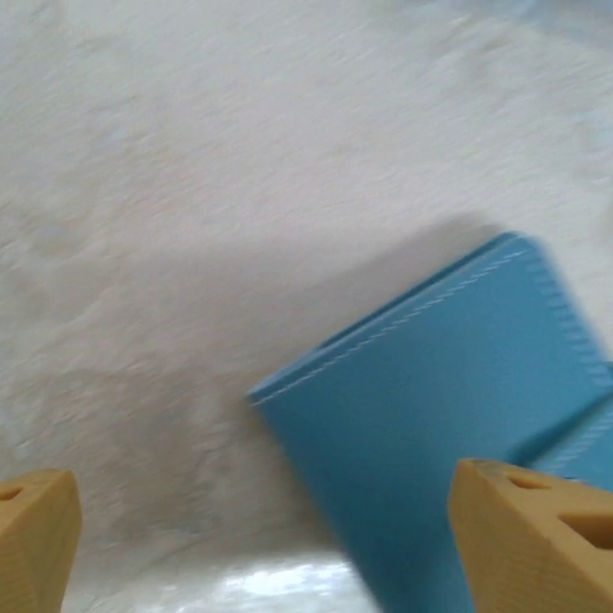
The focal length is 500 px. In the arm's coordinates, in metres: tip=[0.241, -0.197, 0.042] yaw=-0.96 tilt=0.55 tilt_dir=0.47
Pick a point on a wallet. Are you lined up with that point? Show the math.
Wallet: at (478, 364)
Spot straight below the gripper: (249, 453)
Error right in the image: about 0.051 m
Error up in the image: about 0.022 m
Image right, in the arm's axes = (cos(yaw), sin(yaw)) = (cos(-0.96), sin(-0.96)) = (0.574, -0.819)
Image up, in the arm's axes = (-sin(yaw), cos(yaw)) = (0.819, 0.574)
Move = error right * image right + error up * image up = 0.051 * (0.574, -0.819) + 0.022 * (0.819, 0.574) = (0.047, -0.029) m
New position = tip + move = (0.241, -0.197) + (0.047, -0.029) = (0.288, -0.226) m
Distance to move = sqrt(0.047^2 + (-0.029)^2) = 0.055 m
Lined up (within 0.02 m)? 0.055 >= 0.02, so no
